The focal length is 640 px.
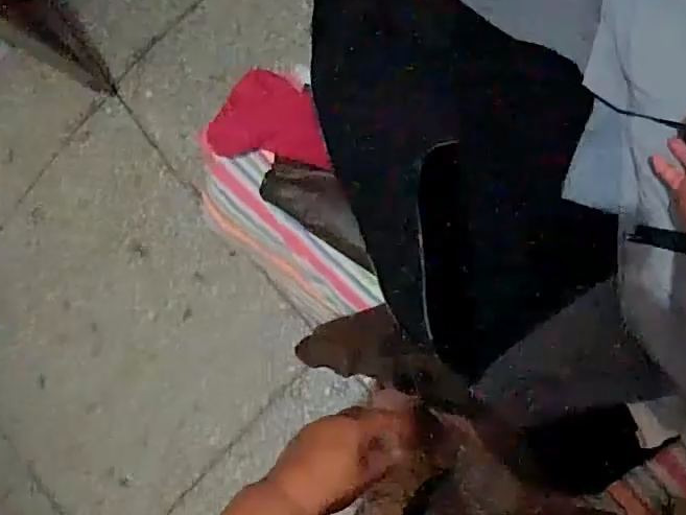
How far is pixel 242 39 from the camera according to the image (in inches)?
55.31

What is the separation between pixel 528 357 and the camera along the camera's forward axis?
27.60 inches

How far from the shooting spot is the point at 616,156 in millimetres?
622

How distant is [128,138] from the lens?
146.8 centimetres

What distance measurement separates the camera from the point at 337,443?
1.608ft

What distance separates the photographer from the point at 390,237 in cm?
72.0

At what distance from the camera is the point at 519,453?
2.470 ft

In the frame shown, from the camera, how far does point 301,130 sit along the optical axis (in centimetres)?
73.4

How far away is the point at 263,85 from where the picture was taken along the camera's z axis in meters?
0.78
